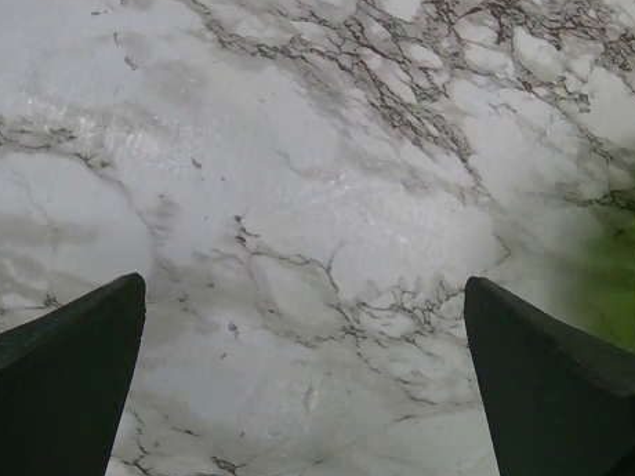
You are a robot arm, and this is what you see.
From the camera, how far is the spot at pixel (x=198, y=184)? I need it in cm. Format: JSON
Answer: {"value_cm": 26.0}
I'd like the distance from the camera to the spot at pixel (x=8, y=6). I need it in cm. Format: JSON
Answer: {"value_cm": 23.2}
Which lies at the greater depth: the spot at pixel (x=540, y=342) or the spot at pixel (x=29, y=60)? Format: JSON
Answer: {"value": "spot at pixel (x=29, y=60)"}
Work out how far the spot at pixel (x=206, y=289) is from the camera's viewpoint. I need it in cm. Format: JSON
Answer: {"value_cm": 26.5}
